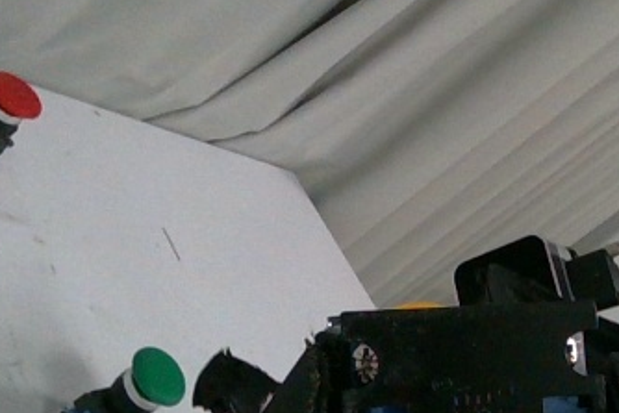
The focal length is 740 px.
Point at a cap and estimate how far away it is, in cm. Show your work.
Position in the image: (158, 378)
Edge pixels: (158, 349), (158, 404)
Apparent size = 404 - 349 = 55 px
Physical size ≈ 3.5 cm
Depth = focal length × physical size / apparent size = 740 × 3.5 / 55 = 47.1 cm
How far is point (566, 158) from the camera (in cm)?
136.2
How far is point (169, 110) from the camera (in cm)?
77.0
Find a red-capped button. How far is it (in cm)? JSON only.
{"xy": [10, 91], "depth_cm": 48.1}
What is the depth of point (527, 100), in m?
1.026
